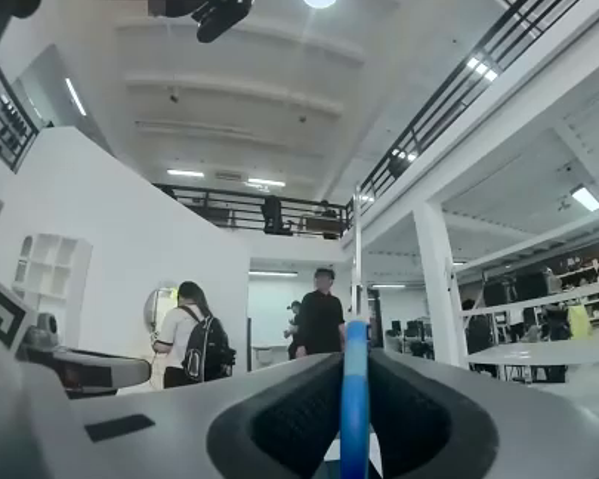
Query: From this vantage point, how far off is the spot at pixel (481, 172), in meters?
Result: Around 1.543 meters.
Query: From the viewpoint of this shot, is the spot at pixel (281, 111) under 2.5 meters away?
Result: Nope.
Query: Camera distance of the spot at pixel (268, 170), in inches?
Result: Around 294.1 inches.
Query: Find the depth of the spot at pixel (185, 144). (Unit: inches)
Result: Around 251.3 inches.
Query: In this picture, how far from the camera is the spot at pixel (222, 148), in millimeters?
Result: Around 6598 millimeters.
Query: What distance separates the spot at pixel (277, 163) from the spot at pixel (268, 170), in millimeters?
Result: Around 485 millimeters.
